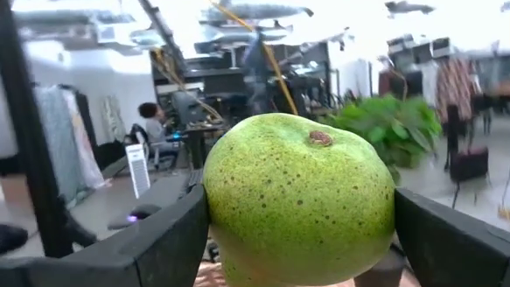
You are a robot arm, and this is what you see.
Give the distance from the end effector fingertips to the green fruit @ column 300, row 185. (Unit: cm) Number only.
2.2
